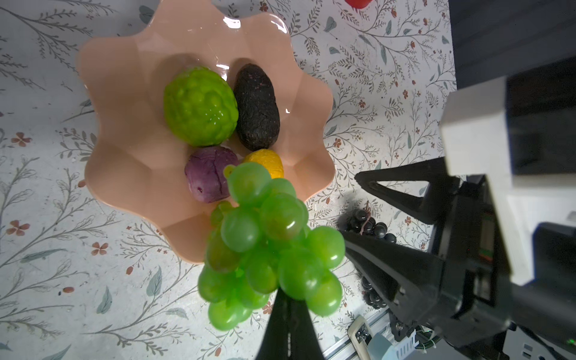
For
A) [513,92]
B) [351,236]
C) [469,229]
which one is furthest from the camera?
[351,236]

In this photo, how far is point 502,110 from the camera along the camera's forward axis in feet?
0.242

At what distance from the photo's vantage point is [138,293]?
8.87 inches

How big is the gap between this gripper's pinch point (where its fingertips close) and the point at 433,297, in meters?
0.078

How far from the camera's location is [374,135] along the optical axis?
385mm

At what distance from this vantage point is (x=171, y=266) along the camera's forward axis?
0.239 m

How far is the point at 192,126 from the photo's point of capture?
18.5cm

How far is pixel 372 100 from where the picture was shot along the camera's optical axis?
38.2 centimetres

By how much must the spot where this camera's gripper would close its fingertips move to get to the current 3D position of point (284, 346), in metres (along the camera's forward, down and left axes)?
(-0.032, -0.003, 0.000)

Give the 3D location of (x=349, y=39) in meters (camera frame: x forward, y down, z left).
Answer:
(0.356, -0.232, -0.108)

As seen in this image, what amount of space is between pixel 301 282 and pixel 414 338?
21.62 inches

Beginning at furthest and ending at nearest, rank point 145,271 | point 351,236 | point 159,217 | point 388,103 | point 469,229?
point 388,103, point 145,271, point 159,217, point 351,236, point 469,229

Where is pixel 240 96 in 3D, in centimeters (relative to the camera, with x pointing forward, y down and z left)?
(22.3, -8.6, 5.2)

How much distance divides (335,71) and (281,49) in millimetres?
144

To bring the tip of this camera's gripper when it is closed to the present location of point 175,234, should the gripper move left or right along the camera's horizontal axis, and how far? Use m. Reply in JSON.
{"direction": "left", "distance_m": 0.107}

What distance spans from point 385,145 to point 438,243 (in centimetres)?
27.2

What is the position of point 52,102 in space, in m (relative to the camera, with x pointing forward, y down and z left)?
(0.193, -0.070, 0.225)

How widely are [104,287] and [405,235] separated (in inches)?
19.33

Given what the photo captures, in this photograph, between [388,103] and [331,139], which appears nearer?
[331,139]

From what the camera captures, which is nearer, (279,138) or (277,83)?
(277,83)

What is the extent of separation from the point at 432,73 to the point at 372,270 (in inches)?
19.78

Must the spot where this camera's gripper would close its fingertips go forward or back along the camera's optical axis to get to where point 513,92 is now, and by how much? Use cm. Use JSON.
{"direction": "back", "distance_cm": 1.7}

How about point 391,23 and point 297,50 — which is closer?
point 297,50

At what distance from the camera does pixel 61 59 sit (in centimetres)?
19.6

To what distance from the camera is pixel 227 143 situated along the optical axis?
254mm

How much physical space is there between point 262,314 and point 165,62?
1.042 ft

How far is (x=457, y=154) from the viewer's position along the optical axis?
0.089 m
